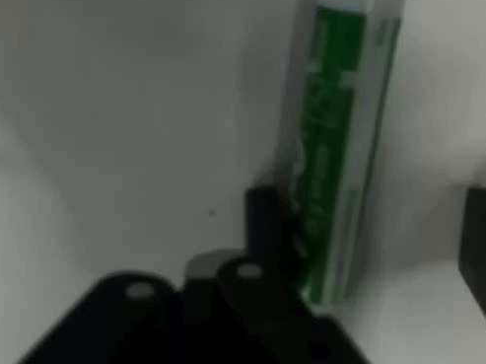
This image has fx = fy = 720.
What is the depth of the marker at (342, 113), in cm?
15.0
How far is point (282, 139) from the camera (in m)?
0.153
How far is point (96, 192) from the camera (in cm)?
15.6
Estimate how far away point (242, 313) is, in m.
0.112
